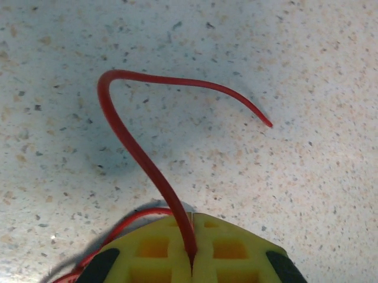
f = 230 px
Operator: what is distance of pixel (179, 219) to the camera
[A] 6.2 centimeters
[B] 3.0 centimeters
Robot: A
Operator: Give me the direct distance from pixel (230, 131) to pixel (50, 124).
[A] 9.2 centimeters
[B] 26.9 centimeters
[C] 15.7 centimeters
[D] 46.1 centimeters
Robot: A
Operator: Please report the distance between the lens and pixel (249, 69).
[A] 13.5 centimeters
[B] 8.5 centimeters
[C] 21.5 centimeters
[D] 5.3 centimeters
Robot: A
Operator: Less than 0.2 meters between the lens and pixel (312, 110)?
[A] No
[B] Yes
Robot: B
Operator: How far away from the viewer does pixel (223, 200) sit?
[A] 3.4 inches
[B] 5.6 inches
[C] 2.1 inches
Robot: B
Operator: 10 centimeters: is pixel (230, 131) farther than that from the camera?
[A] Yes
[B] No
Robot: A
